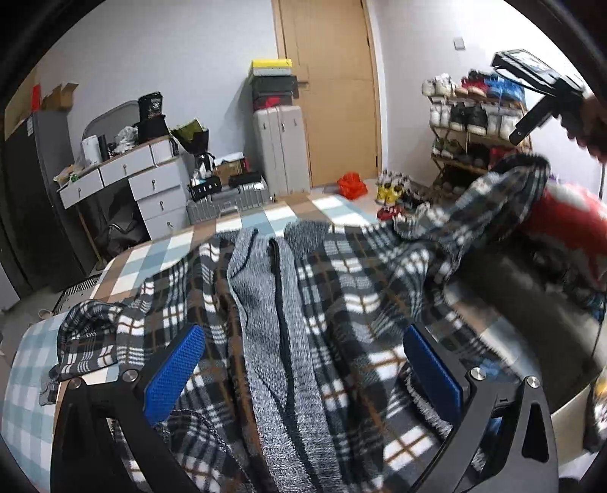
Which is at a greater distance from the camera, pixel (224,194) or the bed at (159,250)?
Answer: Pixel (224,194) is more distant.
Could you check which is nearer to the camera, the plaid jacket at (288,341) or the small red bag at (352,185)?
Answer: The closer one is the plaid jacket.
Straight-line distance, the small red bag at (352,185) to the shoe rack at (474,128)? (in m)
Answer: It comes to 0.95 meters.
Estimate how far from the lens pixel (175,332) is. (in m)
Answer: 0.23 meters.
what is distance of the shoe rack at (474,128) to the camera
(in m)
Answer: It's roughly 0.76 meters from the lens.
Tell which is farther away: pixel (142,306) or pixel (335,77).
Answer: It would be pixel (335,77).
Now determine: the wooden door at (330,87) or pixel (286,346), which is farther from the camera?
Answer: My answer is the wooden door at (330,87).
